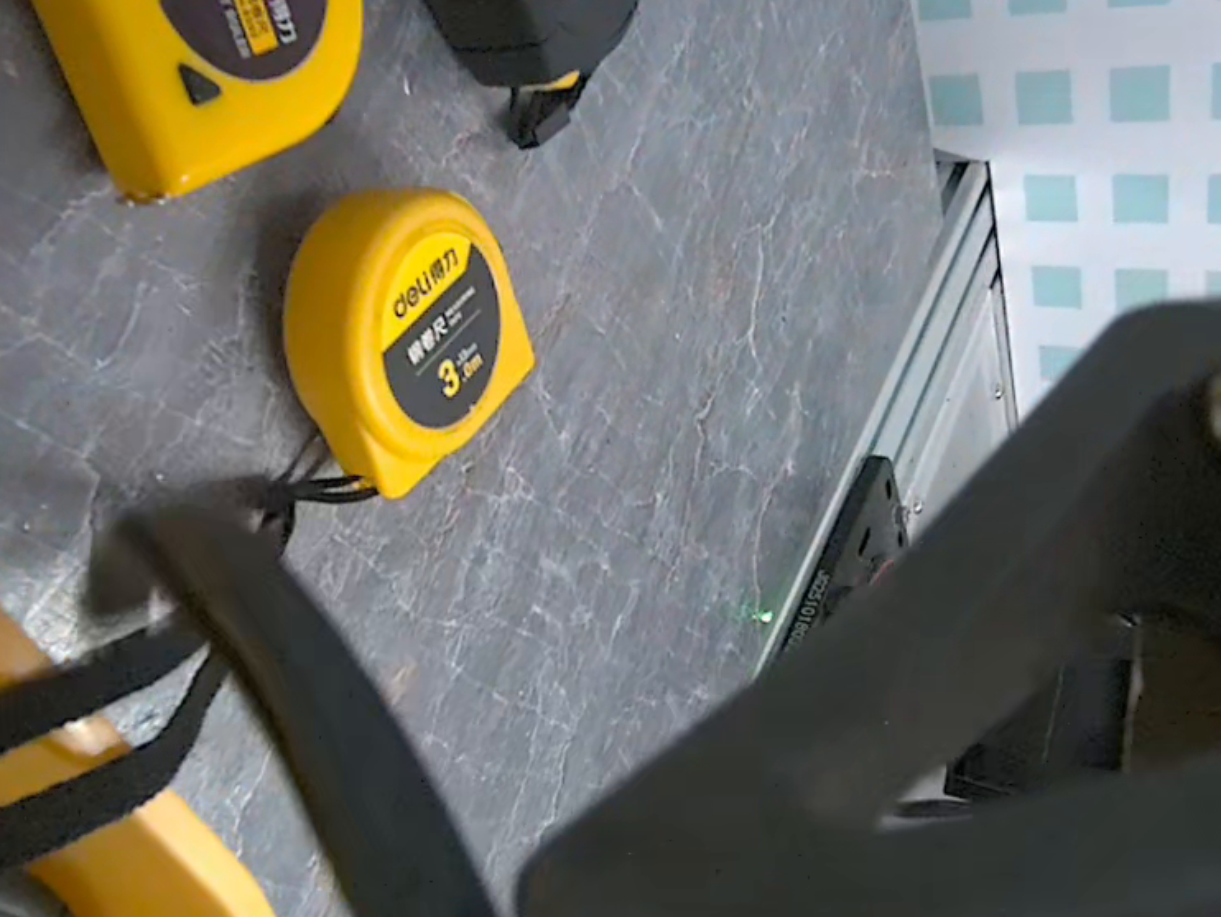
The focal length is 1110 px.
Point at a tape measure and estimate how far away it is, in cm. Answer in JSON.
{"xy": [410, 349], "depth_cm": 23.7}
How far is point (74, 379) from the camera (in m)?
0.20
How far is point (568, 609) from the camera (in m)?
0.34
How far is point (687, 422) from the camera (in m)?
0.39
